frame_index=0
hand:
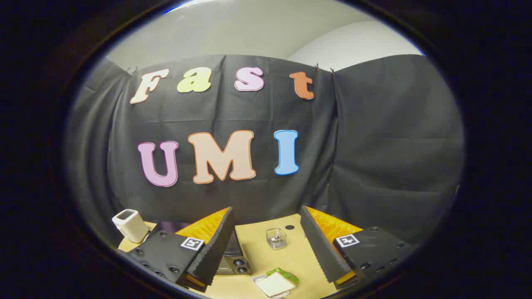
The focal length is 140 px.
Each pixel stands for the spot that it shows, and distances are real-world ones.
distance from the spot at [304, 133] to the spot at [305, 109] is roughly 21.4 cm
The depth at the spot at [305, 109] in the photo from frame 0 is 90.9 cm.
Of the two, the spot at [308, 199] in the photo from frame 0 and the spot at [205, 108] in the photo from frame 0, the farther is the spot at [308, 199] in the photo from frame 0.
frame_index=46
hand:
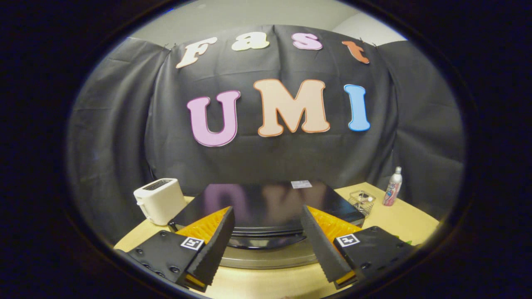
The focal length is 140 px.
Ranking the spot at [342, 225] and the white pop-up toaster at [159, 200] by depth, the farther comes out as the white pop-up toaster at [159, 200].
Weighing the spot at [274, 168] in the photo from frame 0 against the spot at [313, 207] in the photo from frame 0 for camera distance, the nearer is the spot at [274, 168] in the photo from frame 0.
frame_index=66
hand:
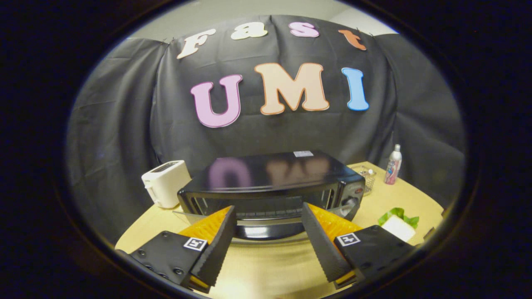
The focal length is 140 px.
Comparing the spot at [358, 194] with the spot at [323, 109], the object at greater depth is the spot at [323, 109].
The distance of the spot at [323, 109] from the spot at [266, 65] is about 40.5 cm.
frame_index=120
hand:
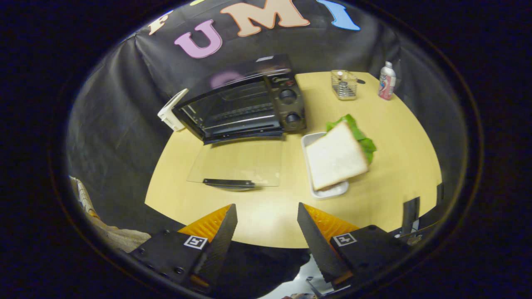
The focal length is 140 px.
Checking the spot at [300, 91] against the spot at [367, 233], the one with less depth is the spot at [367, 233].
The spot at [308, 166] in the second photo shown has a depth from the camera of 67.1 cm.
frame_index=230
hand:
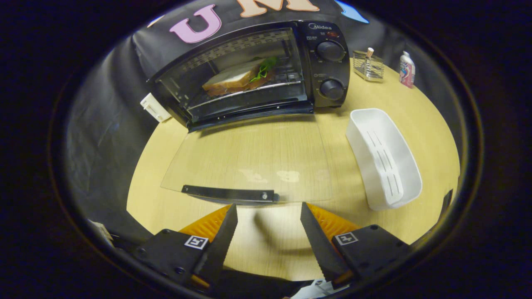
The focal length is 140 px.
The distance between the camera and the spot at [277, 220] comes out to 16.0 cm.
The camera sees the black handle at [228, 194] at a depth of 15.3 cm.
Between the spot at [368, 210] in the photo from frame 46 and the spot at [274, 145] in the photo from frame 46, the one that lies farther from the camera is the spot at [274, 145] in the photo from frame 46.
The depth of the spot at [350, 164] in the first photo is 82.6 cm.
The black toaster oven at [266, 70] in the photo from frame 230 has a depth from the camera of 20.2 cm.
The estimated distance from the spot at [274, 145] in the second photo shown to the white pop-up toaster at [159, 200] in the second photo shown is 56.2 cm.
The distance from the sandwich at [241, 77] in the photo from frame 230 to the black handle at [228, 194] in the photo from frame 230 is 19.4 cm.
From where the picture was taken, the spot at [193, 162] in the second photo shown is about 67.8 cm away.
